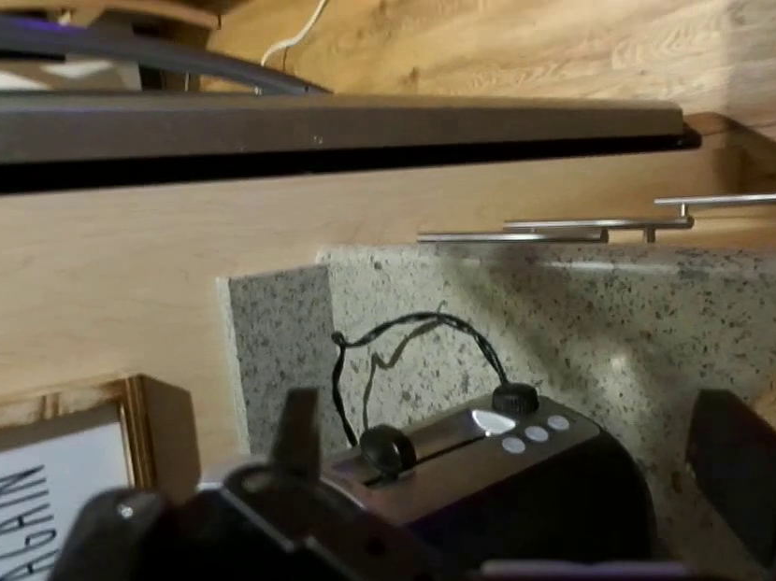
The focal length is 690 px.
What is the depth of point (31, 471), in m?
0.496
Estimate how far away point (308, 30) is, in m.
2.003
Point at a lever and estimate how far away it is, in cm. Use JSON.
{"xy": [386, 452], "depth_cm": 35.9}
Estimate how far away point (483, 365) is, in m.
0.482
